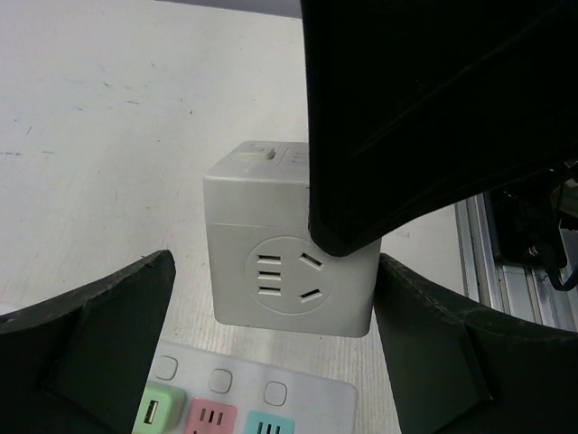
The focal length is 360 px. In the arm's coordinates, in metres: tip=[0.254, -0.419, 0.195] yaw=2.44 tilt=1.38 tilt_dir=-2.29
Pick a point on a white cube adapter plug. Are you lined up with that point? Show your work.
White cube adapter plug: pixel (275, 280)
Spot straight below the gripper: (269, 260)
Error right in the image: about 0.002 m
Error up in the image: about -0.017 m
Image right, in the arm's axes = (cos(yaw), sin(yaw)) = (cos(2.44), sin(2.44)) = (-0.764, 0.645)
Image up, in the arm's axes = (-sin(yaw), cos(yaw)) = (-0.645, -0.764)
Move = error right * image right + error up * image up = 0.002 * (-0.764, 0.645) + (-0.017) * (-0.645, -0.764) = (0.009, 0.014) m
Target = tip + move = (0.254, -0.419) + (0.009, 0.014) = (0.263, -0.405) m
Length of the move = sqrt(0.009^2 + 0.014^2) = 0.017 m
Lined up (within 0.02 m)? 0.017 < 0.02, so yes
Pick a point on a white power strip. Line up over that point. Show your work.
White power strip: pixel (274, 400)
Spot straight below the gripper: (269, 260)
Error right in the image: about 0.008 m
Error up in the image: about -0.048 m
Image right, in the arm's axes = (cos(yaw), sin(yaw)) = (cos(2.44), sin(2.44)) = (-0.764, 0.645)
Image up, in the arm's axes = (-sin(yaw), cos(yaw)) = (-0.645, -0.764)
Move = error right * image right + error up * image up = 0.008 * (-0.764, 0.645) + (-0.048) * (-0.645, -0.764) = (0.025, 0.042) m
Target = tip + move = (0.254, -0.419) + (0.025, 0.042) = (0.279, -0.377) m
Length of the move = sqrt(0.025^2 + 0.042^2) = 0.049 m
Lined up already (within 0.02 m)? 0.049 >= 0.02, so no
